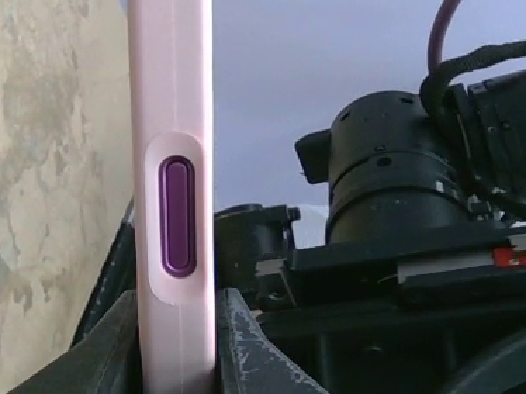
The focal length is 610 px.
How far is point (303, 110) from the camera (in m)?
0.765
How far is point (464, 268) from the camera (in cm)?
18.1
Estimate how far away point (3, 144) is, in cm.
40.6
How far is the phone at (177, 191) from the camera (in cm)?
8.8
